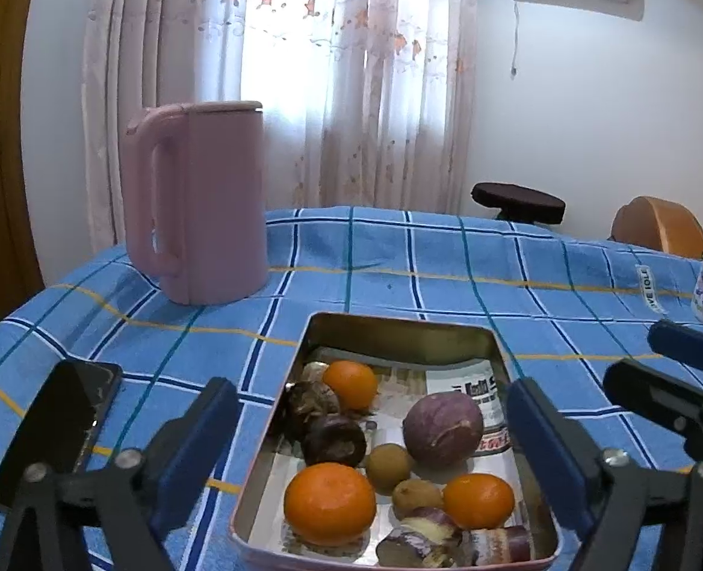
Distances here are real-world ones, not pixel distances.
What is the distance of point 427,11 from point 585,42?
3.818ft

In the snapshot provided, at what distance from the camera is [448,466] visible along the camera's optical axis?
7.64 inches

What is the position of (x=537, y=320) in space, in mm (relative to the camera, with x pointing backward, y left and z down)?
(-377, -210, 40)

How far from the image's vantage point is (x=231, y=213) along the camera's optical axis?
361 millimetres

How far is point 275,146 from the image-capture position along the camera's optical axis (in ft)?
3.931

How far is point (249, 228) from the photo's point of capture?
0.387 m

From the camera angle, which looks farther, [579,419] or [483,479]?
[579,419]

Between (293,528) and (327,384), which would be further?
(327,384)

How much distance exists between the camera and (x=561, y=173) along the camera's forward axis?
217.1 centimetres

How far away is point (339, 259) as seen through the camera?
47.4cm

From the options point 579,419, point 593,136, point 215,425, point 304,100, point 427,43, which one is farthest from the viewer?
point 593,136

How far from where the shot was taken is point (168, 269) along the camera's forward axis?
1.116 feet

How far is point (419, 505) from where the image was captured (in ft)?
0.543

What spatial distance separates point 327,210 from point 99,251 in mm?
619

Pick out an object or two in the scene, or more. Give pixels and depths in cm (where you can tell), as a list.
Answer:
- pink-sided metal tin [399, 325]: 28.8 cm
- round purple fruit [443, 435]: 18.6 cm
- dark stool [519, 198]: 196.7 cm
- black phone [56, 430]
- pink kettle [200, 200]: 33.6 cm

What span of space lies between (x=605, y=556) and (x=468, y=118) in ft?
8.537

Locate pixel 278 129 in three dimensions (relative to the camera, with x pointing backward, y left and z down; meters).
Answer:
(-1.181, 0.256, -0.539)
